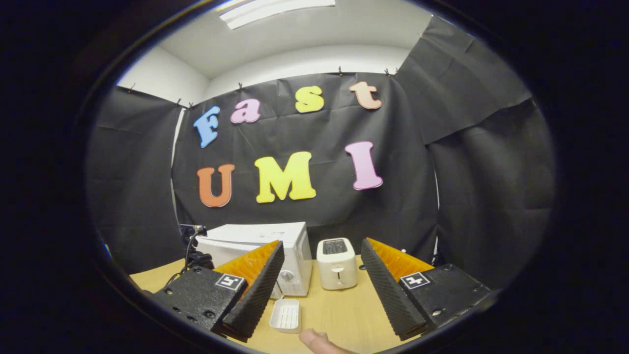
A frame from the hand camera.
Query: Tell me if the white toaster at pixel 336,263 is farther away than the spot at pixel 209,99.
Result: No.
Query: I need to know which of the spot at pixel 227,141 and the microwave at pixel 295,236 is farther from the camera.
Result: spot at pixel 227,141
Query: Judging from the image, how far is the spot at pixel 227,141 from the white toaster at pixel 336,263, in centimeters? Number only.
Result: 104.9
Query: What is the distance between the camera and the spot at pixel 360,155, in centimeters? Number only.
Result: 90.3
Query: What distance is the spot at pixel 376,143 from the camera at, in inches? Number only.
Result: 35.2
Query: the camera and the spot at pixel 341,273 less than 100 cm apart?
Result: Yes.
